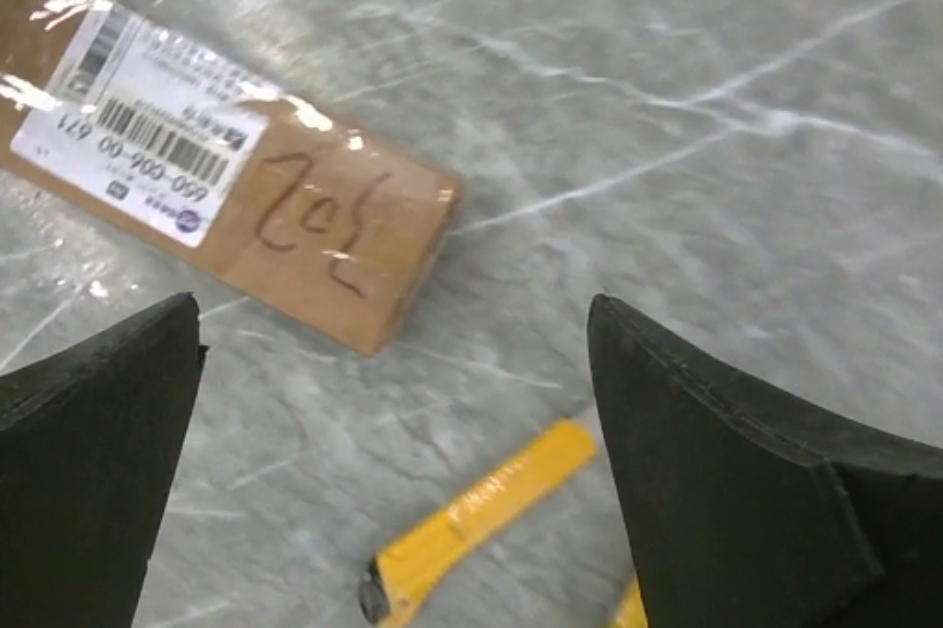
Prompt: To slide the cardboard at column 327, row 228 toward the centre of the photo, which side of it should you push on, left or right?
Response: left

Prompt: Suppose the lens faces north horizontally: is the cardboard at column 327, row 228 more to the east or west of the image centre?
Response: west

